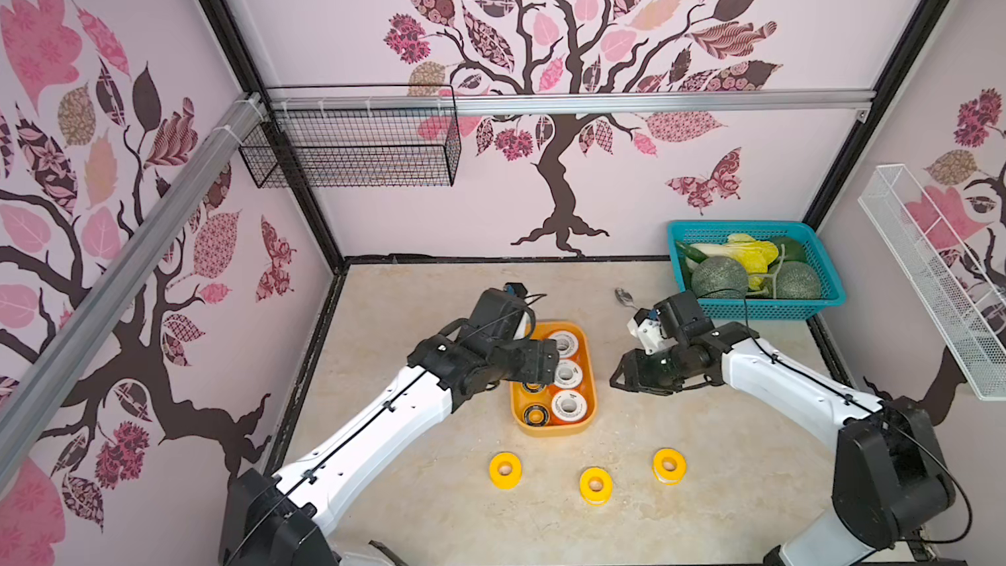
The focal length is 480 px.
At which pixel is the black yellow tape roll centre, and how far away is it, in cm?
(538, 414), 94.4 cm
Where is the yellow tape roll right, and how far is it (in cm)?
(669, 465), 88.8 cm
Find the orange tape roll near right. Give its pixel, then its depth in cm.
(567, 406), 92.9 cm
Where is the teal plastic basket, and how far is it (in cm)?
(832, 294), 104.4 cm
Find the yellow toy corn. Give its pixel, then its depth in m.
(756, 257), 1.109 m
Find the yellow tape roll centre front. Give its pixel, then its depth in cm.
(601, 496), 84.8 cm
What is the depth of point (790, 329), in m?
1.09
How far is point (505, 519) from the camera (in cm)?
83.7
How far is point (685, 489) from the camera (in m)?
0.86
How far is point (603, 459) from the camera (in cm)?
90.4
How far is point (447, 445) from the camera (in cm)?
92.8
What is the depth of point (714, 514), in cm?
83.7
